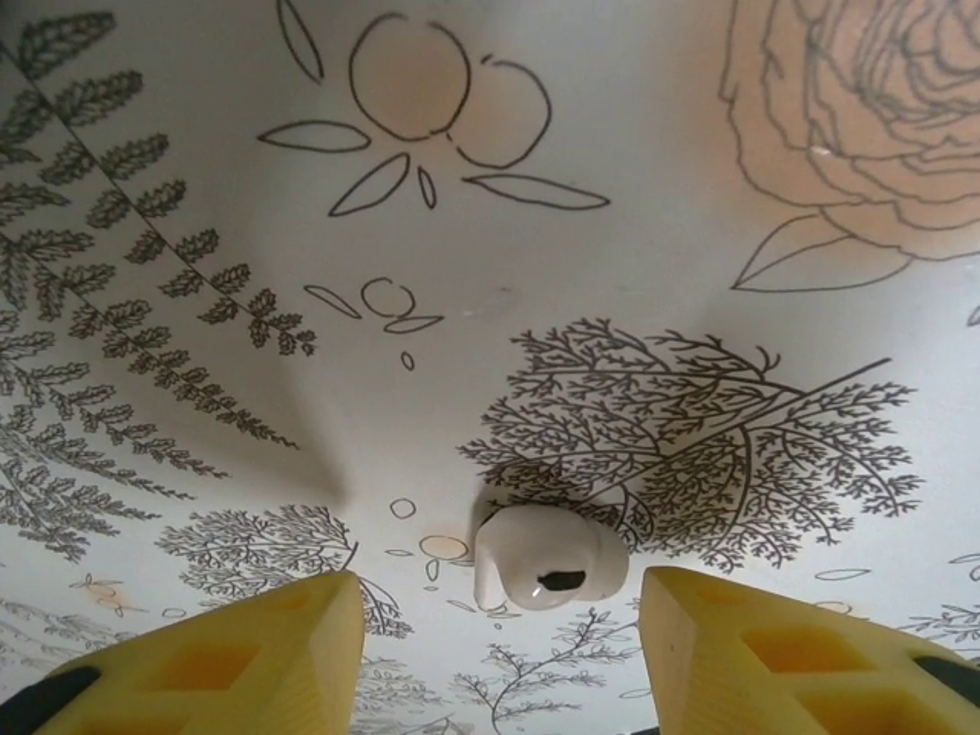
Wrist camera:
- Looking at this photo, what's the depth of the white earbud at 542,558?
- 8.7 centimeters
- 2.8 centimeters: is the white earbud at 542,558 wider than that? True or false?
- false
